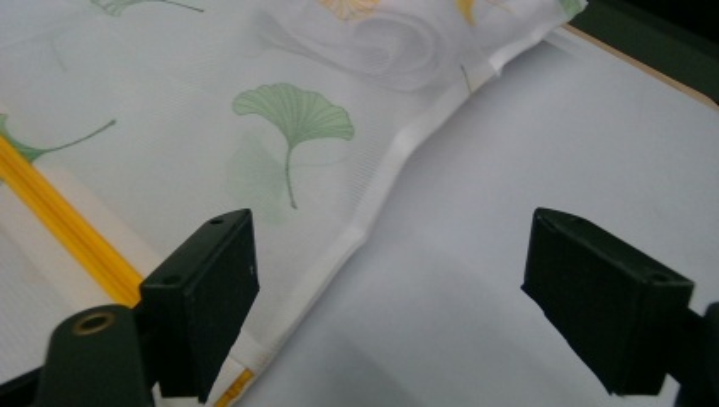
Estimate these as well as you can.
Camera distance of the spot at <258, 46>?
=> About 230 mm
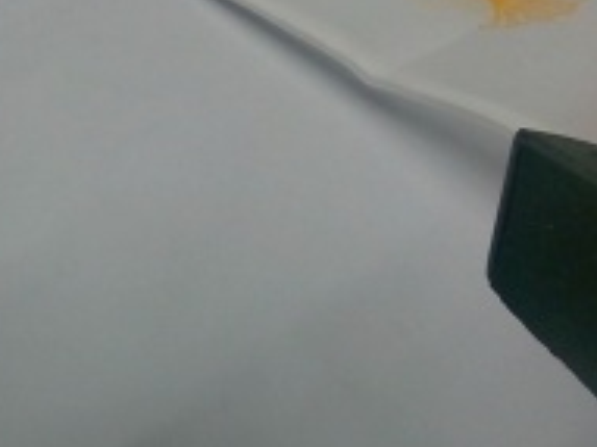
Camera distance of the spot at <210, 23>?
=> About 231 mm
